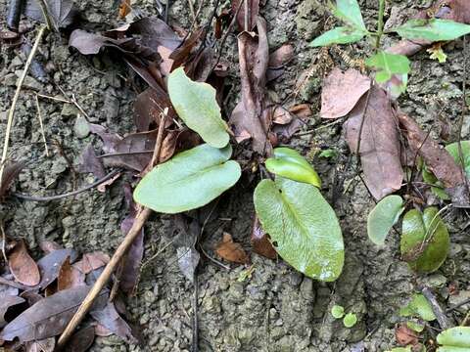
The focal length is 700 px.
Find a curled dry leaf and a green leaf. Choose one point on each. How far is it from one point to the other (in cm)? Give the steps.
Curled dry leaf: pixel (253, 90), depth ≈ 45.2 cm
Green leaf: pixel (188, 180), depth ≈ 41.9 cm
Offset in the image plane ≈ 7.0 cm
Depth offset = 45.2 − 41.9 = 3.3 cm
Distance = √(offset in the image plane² + depth offset²) = √(7.0² + 3.3²) = 7.7 cm
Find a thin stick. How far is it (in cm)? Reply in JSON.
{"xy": [70, 193], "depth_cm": 45.4}
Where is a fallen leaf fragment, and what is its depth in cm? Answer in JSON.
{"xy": [376, 143], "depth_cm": 42.9}
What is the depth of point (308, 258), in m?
0.408
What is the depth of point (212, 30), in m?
0.475
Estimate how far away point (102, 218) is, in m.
0.457
